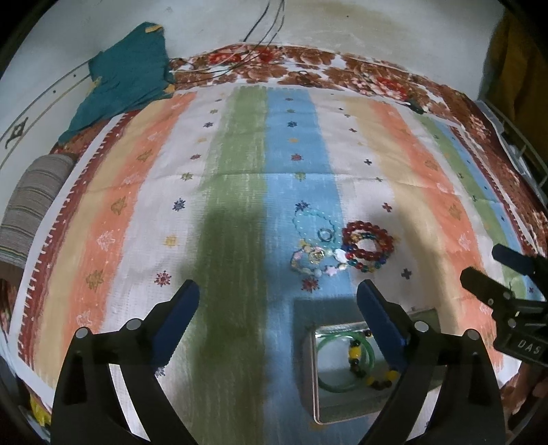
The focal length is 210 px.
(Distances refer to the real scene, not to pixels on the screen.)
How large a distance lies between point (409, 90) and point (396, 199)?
679 millimetres

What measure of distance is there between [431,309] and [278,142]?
37.2cm

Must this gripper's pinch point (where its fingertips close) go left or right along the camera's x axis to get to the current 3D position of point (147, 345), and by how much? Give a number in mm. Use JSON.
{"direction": "left", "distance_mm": 47}

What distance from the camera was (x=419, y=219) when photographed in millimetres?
305

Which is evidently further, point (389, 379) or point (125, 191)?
point (125, 191)

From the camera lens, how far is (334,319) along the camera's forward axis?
22.4cm

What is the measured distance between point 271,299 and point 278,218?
4.49 inches

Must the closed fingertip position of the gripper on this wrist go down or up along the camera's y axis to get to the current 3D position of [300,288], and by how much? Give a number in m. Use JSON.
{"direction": "down", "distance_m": 0.039}

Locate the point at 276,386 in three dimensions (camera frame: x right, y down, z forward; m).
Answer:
(-0.002, 0.169, 0.175)

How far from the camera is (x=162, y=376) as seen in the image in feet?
0.545

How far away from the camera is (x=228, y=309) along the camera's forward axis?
0.220 metres

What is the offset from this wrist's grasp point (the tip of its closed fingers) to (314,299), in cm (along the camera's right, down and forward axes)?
(4.3, 5.2, 10.6)

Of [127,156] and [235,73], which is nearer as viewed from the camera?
[127,156]

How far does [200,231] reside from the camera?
10.79 inches

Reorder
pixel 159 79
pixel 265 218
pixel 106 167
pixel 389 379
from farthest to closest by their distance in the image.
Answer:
1. pixel 159 79
2. pixel 106 167
3. pixel 265 218
4. pixel 389 379

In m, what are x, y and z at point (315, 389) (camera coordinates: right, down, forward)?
(0.030, 0.130, 0.128)

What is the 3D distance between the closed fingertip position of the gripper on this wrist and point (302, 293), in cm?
12.2

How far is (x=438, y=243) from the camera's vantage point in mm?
282

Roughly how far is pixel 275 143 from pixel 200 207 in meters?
0.196

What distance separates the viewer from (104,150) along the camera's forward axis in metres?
0.382

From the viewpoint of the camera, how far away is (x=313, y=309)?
23.0 cm

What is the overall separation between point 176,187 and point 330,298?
0.933 feet

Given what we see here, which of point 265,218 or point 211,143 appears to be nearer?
point 265,218

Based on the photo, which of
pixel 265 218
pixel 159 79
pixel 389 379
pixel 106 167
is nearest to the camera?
pixel 389 379

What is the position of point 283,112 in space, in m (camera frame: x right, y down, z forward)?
(0.014, -0.274, 0.454)

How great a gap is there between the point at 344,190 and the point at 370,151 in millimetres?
149

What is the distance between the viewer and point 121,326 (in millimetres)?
190
